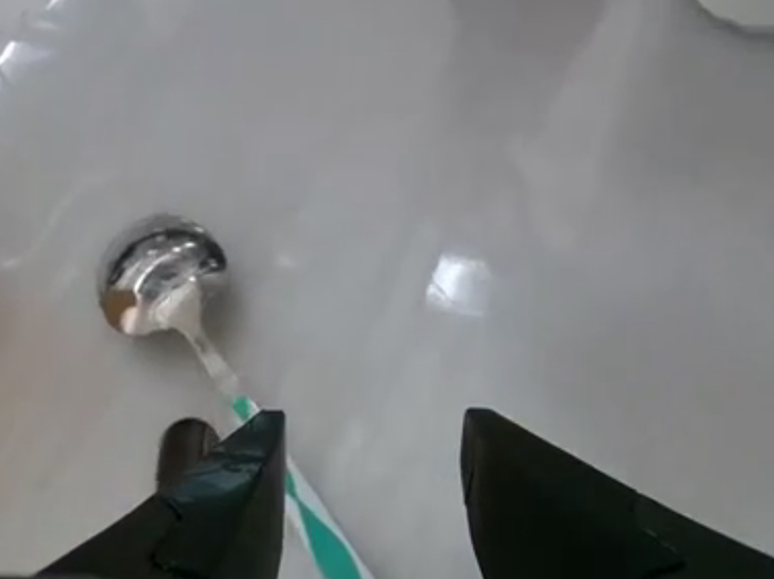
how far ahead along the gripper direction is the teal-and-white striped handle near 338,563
2.1in
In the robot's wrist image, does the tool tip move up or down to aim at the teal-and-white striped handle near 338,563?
Down
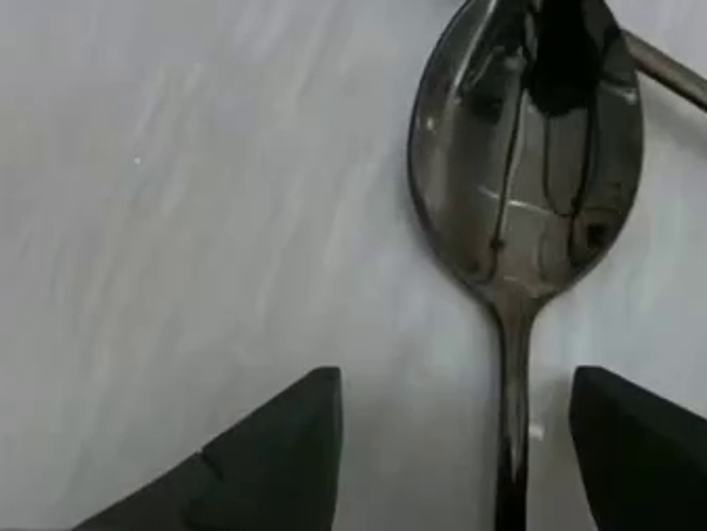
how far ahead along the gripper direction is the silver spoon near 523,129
0.6in
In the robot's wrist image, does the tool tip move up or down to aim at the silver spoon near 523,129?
Up
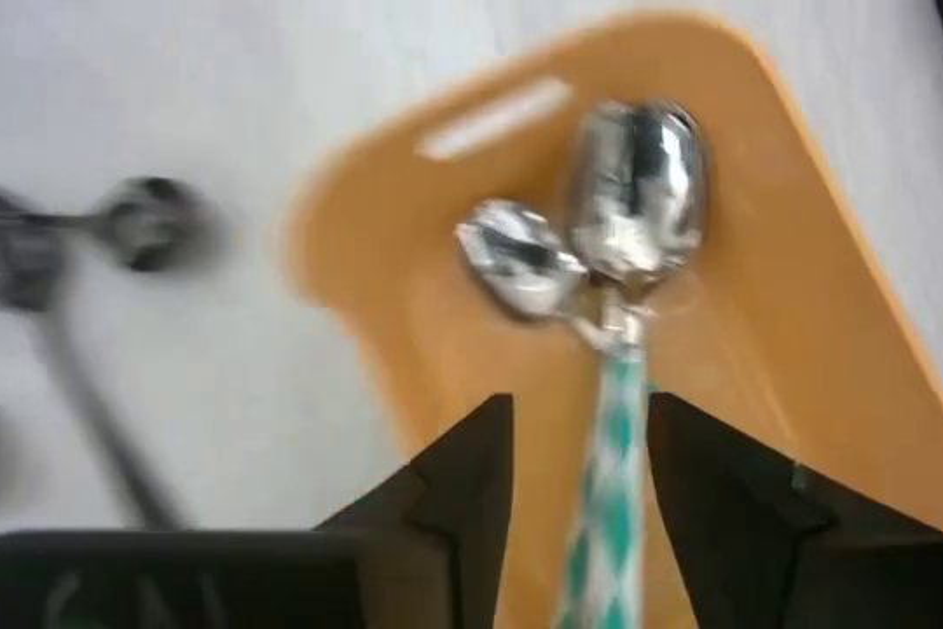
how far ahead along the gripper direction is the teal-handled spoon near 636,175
3.4in
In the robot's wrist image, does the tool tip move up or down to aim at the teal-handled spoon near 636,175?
Up
